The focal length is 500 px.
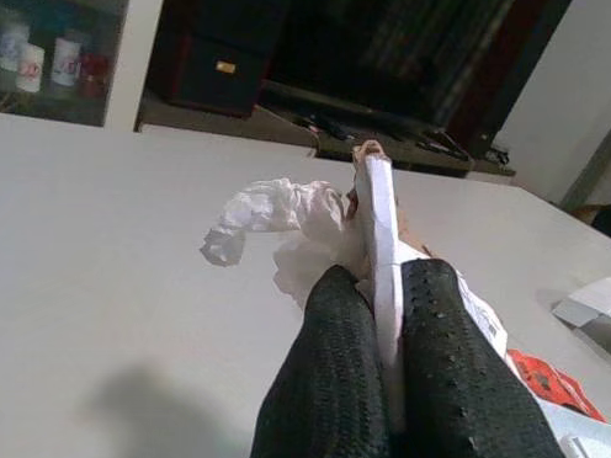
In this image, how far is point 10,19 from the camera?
873mm

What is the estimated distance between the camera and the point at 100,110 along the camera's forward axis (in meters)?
0.992

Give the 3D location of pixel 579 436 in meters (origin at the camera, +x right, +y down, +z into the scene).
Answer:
(0.174, 0.132, 0.304)

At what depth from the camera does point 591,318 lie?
542 millimetres

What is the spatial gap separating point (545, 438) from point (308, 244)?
2.73 inches

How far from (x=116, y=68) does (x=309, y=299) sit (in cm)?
98.3

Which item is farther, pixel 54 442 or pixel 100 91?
pixel 100 91

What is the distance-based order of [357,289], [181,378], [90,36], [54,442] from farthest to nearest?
[90,36], [181,378], [54,442], [357,289]

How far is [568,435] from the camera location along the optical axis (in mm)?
300

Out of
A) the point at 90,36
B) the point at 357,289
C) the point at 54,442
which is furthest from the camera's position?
the point at 90,36

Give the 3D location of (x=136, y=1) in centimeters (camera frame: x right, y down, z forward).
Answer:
(-29.8, -39.9, 90.9)

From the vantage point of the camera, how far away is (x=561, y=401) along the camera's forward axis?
37.5cm

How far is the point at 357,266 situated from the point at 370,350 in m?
0.030

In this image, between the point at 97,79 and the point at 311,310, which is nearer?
the point at 311,310

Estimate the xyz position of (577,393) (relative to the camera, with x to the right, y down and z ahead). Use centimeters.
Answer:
(23.2, 14.1, 41.0)

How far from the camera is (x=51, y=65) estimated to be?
945 mm

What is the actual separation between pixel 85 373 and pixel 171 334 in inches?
2.23

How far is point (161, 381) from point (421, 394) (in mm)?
221

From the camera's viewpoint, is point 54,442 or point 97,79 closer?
point 54,442

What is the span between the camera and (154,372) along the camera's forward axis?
10.22 inches

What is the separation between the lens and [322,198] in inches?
4.43

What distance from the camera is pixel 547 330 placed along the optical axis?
513mm

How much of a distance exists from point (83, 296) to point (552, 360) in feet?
1.326
